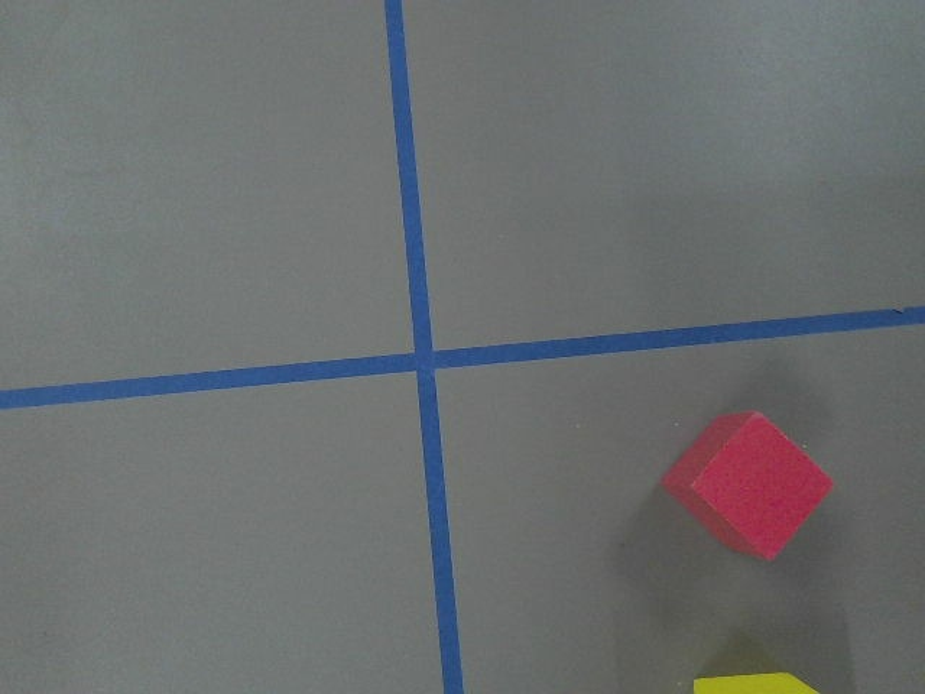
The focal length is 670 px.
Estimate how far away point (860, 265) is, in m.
0.38
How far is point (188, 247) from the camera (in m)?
0.38
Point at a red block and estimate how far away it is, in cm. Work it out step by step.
Location: (749, 485)
Edge pixels: (699, 439), (796, 527)
Size in the image = √((796 - 699)² + (527 - 439)²) = 131 px
True size ≈ 6.1 cm
Distance = focal length × true size / size in the image = 670 × 6.1 / 131 = 31.2 cm
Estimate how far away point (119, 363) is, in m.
0.37
